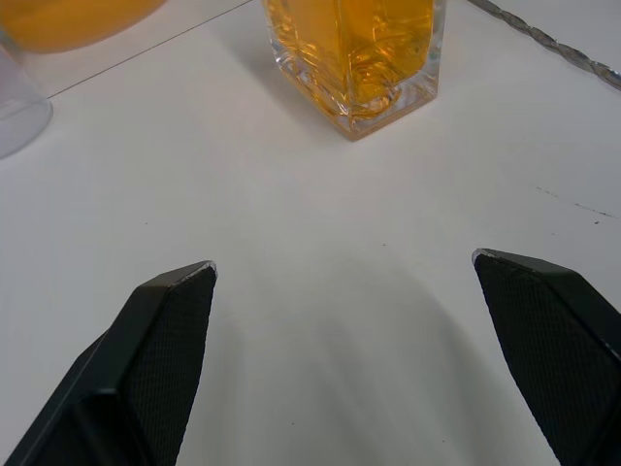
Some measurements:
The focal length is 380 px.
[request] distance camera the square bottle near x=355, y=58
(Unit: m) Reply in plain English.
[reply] The camera is separated from the square bottle near x=355, y=58 by 0.159m.
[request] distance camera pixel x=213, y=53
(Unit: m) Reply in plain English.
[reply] The camera is separated from pixel x=213, y=53 by 0.272m.
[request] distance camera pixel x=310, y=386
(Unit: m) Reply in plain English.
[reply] The camera is separated from pixel x=310, y=386 by 0.128m.
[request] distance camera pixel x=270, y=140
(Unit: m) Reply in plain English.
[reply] The camera is separated from pixel x=270, y=140 by 0.206m.
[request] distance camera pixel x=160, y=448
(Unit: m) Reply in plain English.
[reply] The camera is separated from pixel x=160, y=448 by 0.065m.
